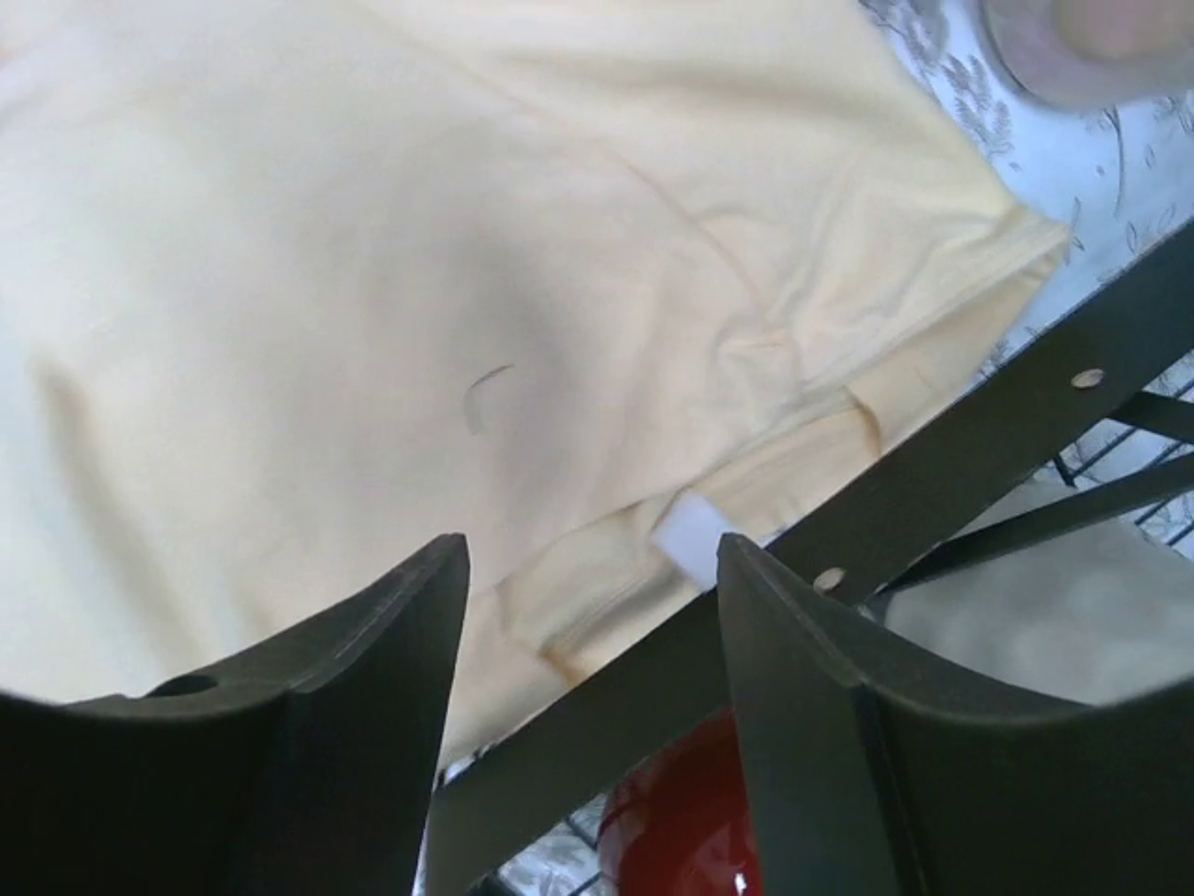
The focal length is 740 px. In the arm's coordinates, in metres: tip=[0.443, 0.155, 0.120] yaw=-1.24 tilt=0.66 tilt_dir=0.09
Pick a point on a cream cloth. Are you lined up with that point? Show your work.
Cream cloth: pixel (383, 275)
Where the gripper would land if lowered vertically: (543, 448)
Offset right in the picture ≈ -0.047 m
Offset up in the picture ≈ 0.055 m
Picture right, in the arm's axes = (cos(yaw), sin(yaw)) = (cos(-1.24), sin(-1.24)) = (0.325, -0.946)
Picture up, in the arm's axes = (-sin(yaw), cos(yaw)) = (0.946, 0.325)
Move = offset right × picture right + offset up × picture up = -0.047 × (0.325, -0.946) + 0.055 × (0.946, 0.325) = (0.037, 0.062) m
Goal = tip + move = (0.443, 0.155) + (0.037, 0.062) = (0.480, 0.217) m
Length of the move = √(0.037² + 0.062²) = 0.072 m
Lined up (within 0.02 m)? 0.072 ≥ 0.02, so no
